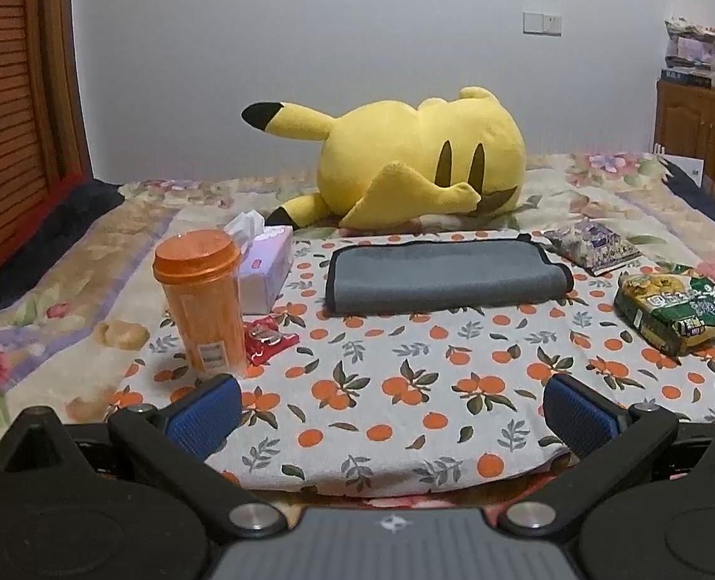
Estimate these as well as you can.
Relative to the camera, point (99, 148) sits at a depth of 1834 millimetres.
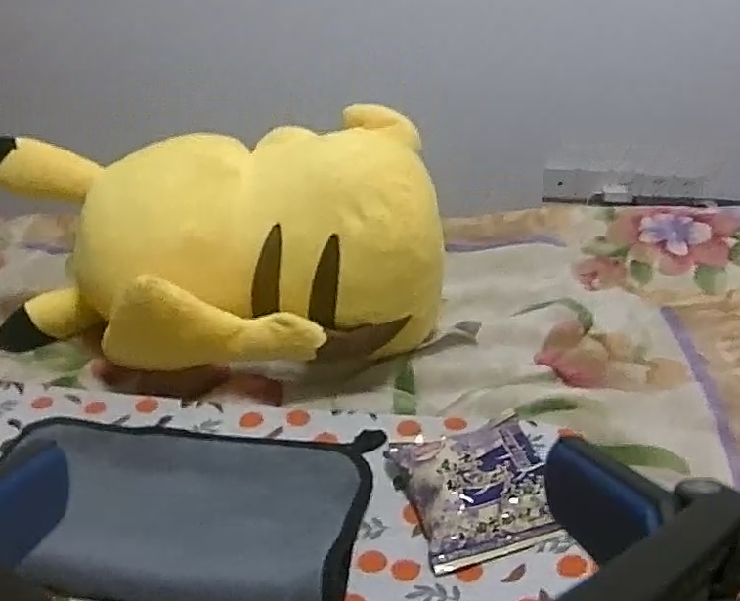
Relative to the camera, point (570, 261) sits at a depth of 919 millimetres.
